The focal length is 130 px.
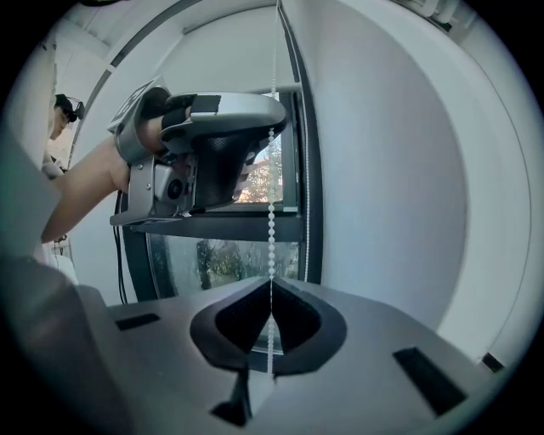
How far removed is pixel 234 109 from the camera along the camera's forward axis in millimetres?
97

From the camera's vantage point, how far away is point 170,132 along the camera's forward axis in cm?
9.5

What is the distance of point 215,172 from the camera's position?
0.421ft

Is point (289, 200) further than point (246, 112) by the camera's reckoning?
Yes

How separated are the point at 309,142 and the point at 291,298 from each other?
0.28 meters

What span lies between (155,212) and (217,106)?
4.65 inches

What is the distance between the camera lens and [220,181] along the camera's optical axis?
0.13 meters

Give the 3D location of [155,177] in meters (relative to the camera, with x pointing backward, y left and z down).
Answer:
(-0.097, 0.114, -0.036)

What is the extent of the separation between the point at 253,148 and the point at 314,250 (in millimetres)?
217

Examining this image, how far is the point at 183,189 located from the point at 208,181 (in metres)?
0.03

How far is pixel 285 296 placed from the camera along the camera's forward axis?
0.07 m

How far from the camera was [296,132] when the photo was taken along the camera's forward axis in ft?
0.93

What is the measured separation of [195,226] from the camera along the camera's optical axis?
1.091ft

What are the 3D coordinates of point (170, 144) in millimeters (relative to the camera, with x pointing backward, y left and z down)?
(-104, 108, -75)

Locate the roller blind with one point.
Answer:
[225,60]

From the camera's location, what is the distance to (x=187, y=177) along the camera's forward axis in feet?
0.41

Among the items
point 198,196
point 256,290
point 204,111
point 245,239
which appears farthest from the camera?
point 245,239

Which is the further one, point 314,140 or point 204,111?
point 314,140
